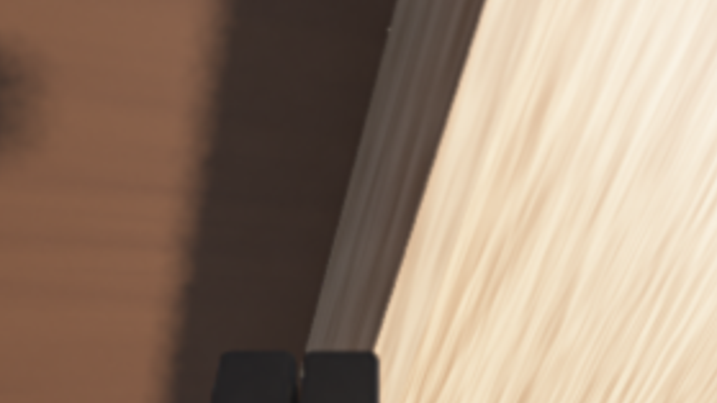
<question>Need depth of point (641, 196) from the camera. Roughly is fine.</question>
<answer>~16cm</answer>
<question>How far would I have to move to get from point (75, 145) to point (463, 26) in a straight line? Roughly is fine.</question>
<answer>~6cm</answer>
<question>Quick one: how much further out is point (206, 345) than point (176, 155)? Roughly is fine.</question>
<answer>~3cm</answer>
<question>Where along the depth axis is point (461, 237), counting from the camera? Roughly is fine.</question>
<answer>~15cm</answer>
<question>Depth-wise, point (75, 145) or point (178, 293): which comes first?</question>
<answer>Point (75, 145)</answer>
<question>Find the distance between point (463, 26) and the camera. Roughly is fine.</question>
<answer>~11cm</answer>
